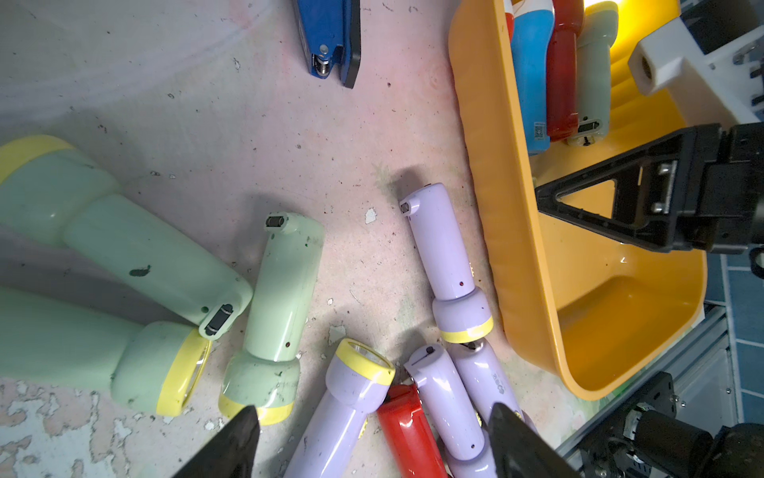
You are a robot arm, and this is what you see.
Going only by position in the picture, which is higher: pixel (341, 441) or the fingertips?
The fingertips are higher in the picture.
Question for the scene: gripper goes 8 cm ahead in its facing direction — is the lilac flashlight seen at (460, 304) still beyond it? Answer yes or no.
Yes.
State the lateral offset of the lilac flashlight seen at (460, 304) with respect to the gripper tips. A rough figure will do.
About 3 in right.
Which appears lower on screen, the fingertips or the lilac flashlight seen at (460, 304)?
In the picture, the fingertips appear lower than the lilac flashlight seen at (460, 304).
